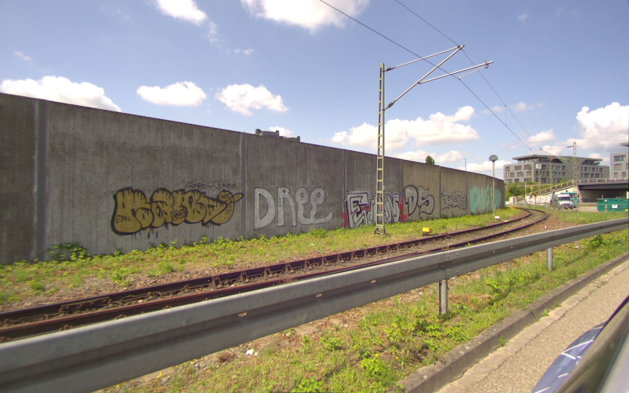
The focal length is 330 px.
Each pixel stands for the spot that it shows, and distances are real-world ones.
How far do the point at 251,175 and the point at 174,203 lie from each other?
315cm

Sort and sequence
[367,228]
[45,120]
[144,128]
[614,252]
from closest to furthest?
1. [614,252]
2. [45,120]
3. [144,128]
4. [367,228]

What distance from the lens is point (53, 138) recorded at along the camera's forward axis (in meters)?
8.55

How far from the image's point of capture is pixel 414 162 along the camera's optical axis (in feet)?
72.2

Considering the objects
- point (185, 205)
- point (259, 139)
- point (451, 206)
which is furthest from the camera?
point (451, 206)

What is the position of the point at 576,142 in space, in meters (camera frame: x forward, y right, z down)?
(35.10, 28.75, -5.19)

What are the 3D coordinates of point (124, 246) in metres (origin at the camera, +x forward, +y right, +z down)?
(9.62, -5.49, 1.52)

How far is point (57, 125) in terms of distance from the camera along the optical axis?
8.60 m

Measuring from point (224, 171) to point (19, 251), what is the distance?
601 cm

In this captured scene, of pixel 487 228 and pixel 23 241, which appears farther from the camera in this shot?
pixel 487 228

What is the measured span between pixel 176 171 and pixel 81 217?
294cm

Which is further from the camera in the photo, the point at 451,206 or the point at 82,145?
the point at 451,206

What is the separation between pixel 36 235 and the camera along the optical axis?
8243 mm

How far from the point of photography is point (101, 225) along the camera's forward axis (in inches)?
363

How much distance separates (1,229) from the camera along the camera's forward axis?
780cm

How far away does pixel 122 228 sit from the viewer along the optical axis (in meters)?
9.60

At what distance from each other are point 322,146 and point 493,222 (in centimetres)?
1406

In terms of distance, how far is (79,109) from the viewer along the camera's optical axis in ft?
29.2

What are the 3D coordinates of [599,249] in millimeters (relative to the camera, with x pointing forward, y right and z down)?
(7974, 7098, 1333)

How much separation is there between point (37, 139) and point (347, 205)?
1240 centimetres

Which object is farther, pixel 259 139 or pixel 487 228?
pixel 487 228

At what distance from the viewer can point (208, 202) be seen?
37.7ft

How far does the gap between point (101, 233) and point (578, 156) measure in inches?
1719
